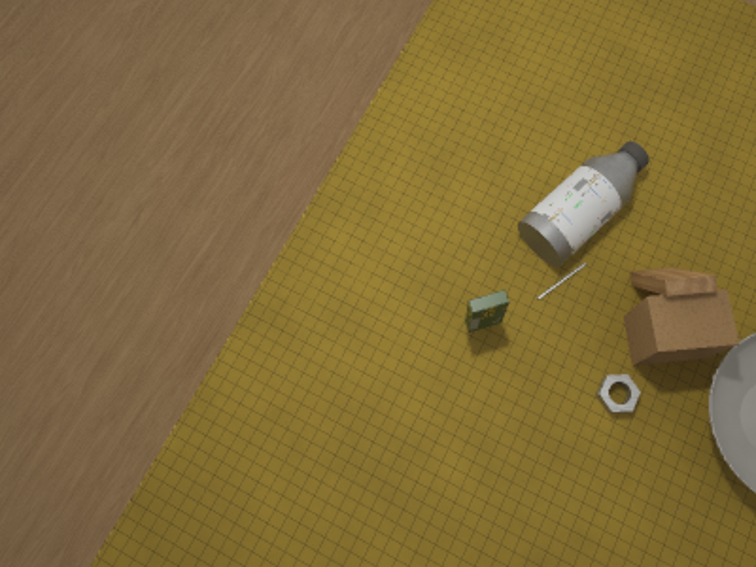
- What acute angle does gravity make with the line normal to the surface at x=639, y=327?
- ~90°
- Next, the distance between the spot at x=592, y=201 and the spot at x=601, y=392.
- ~17.4 cm
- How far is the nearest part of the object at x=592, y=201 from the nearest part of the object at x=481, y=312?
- ~6.8 cm
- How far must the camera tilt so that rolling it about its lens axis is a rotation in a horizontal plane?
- ~16°
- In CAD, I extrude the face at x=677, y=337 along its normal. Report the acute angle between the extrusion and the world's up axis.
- ~0°
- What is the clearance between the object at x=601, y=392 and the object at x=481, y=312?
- ~10.7 cm
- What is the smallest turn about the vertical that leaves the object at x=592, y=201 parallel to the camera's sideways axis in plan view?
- ~41°
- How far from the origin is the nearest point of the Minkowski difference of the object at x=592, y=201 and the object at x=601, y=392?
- ~10.8 cm
